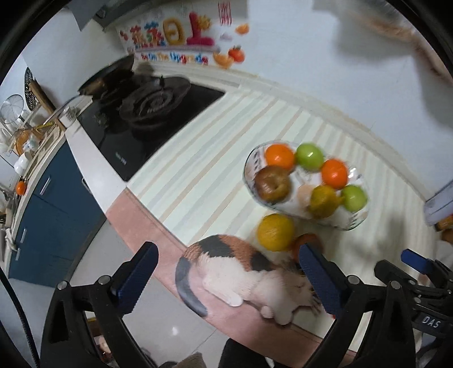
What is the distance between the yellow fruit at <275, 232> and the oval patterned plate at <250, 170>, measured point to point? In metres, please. Approximately 0.138 metres.
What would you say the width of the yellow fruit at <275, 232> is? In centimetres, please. Approximately 6.3 centimetres.
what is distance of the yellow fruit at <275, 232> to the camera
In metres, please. Approximately 0.247 metres.
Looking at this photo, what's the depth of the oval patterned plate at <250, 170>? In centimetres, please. Approximately 33.6 centimetres.
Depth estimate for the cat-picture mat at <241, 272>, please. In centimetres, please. Approximately 27.6 centimetres.
